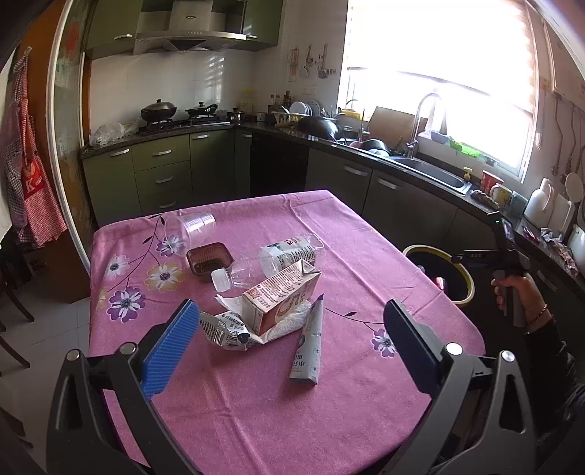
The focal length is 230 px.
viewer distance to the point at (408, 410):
18.2 cm
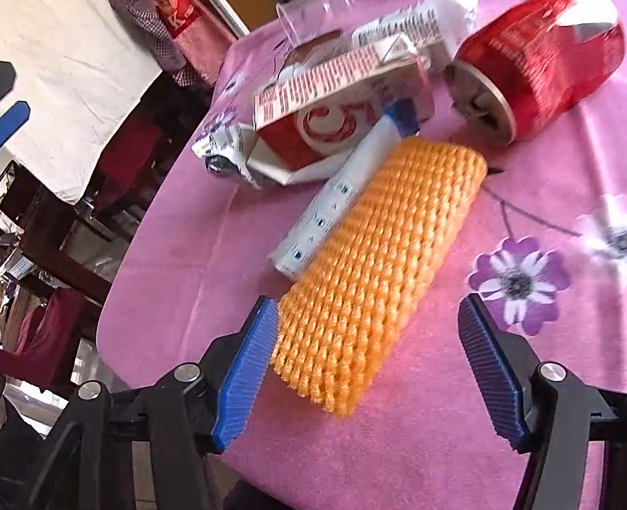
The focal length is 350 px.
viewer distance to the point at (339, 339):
15.5 cm
